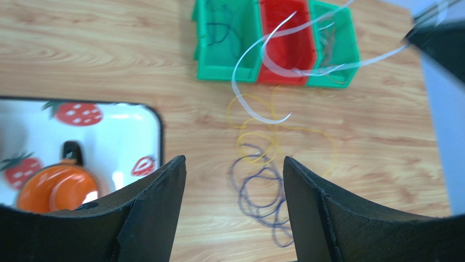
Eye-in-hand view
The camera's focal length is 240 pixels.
**Which side of the image is free of the strawberry-print tray at 115,129, left or right?**
Right

**Would tapping the orange mug from the right move it closer to the middle of the image?**
No

**If the arm jogs its gripper a bit to the left in the camera image, does that move it away from or toward the orange mug?**
Toward

